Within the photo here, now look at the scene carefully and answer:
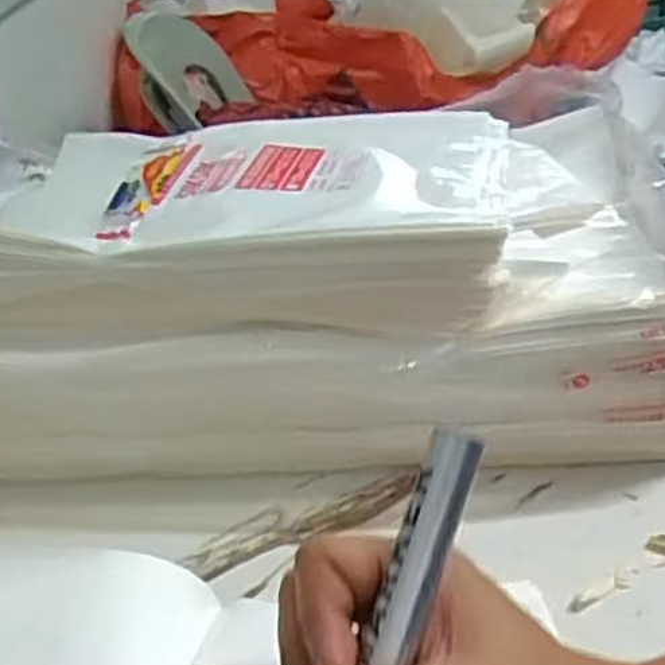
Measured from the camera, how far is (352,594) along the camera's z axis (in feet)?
0.834

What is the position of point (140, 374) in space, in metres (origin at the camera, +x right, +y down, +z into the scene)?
(-0.104, 0.023, 0.465)

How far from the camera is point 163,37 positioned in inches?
43.73

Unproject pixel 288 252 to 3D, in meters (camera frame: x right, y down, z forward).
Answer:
(-0.022, -0.041, 0.438)

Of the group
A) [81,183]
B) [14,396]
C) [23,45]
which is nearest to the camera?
[14,396]

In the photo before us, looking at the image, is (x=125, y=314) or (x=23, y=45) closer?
(x=125, y=314)

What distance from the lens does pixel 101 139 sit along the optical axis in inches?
24.65

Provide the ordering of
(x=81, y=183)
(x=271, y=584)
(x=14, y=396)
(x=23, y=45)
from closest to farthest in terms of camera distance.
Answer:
(x=271, y=584) → (x=14, y=396) → (x=81, y=183) → (x=23, y=45)

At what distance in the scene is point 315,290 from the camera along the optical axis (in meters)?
0.444

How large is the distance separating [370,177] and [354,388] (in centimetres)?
13.9

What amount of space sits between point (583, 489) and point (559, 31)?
106.7 centimetres

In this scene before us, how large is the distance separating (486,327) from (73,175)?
11.89 inches

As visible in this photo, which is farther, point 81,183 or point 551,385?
point 81,183

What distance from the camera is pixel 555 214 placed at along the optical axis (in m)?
0.537

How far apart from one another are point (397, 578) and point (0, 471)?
319mm

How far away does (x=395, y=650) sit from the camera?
23.8cm

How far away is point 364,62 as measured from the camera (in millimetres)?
1372

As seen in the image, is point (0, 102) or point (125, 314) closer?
point (125, 314)

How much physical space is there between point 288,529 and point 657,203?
27.9 cm

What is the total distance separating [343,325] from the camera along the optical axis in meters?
0.449

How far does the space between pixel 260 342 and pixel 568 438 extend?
0.174 meters

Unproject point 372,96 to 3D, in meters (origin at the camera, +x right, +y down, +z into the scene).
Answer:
(0.064, -0.379, 1.399)

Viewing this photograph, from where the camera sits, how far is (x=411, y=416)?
18.01 inches
